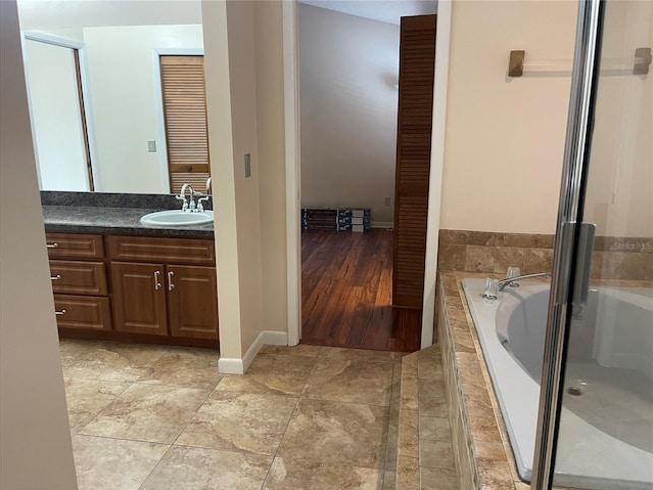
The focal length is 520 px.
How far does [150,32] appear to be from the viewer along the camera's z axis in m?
3.20

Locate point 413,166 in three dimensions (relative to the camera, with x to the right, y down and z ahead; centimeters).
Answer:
(60, -54, 357)

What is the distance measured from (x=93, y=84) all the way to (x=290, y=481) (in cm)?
272

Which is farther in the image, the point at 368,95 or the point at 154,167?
the point at 368,95

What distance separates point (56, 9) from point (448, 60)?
96.4 inches

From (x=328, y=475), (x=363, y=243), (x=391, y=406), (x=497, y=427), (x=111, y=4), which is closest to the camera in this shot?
(x=497, y=427)

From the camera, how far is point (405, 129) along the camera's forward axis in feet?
11.6

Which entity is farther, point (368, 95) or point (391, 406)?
point (368, 95)

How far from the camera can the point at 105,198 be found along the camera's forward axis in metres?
3.49

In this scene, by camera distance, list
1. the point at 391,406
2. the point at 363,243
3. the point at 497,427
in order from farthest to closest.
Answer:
the point at 363,243
the point at 391,406
the point at 497,427

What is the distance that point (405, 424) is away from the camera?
6.91ft

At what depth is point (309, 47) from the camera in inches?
259

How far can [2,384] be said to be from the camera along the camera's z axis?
38.0 inches

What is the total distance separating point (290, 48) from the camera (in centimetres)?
281

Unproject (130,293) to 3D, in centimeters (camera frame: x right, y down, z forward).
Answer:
(-114, 28, 303)

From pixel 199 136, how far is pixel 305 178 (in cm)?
376

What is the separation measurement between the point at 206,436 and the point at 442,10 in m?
2.32

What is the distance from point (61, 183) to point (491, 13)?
2.88m

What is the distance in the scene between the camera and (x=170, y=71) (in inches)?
128

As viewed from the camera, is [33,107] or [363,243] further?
[363,243]

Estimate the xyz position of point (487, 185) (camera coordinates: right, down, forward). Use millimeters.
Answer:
(864, -317, 2784)

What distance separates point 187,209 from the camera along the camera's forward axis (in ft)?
10.8

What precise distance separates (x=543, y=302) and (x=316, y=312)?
1740 millimetres
